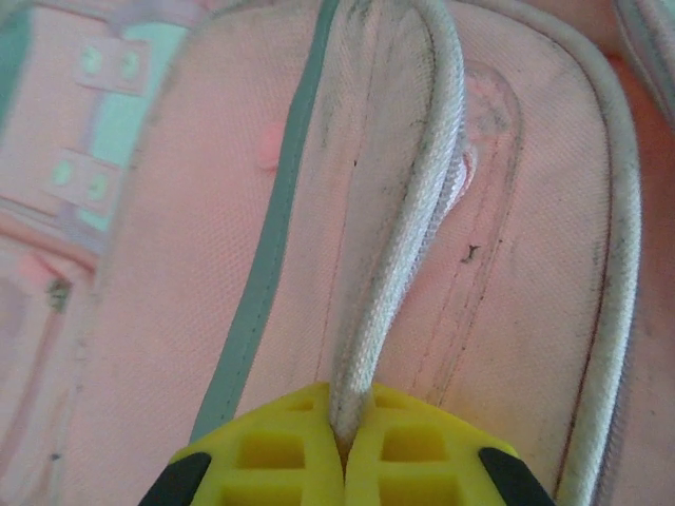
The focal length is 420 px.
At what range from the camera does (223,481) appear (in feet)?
0.185

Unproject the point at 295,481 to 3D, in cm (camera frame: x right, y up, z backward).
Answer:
(-0.6, -3.2, -5.8)

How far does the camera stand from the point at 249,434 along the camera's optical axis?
2.73 inches

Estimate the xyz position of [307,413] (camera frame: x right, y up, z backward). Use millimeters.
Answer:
(-6, -30, -76)

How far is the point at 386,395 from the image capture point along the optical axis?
8.2cm

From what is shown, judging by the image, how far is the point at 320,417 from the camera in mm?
74

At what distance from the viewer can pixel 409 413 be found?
0.075 meters

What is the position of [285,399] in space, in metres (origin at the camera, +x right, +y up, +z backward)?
(-0.011, -0.029, -0.083)

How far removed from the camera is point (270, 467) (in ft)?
0.232

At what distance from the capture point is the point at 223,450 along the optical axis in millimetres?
64

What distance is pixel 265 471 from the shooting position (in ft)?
0.193

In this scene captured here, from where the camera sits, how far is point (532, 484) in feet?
0.180

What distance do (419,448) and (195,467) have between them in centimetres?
3.7
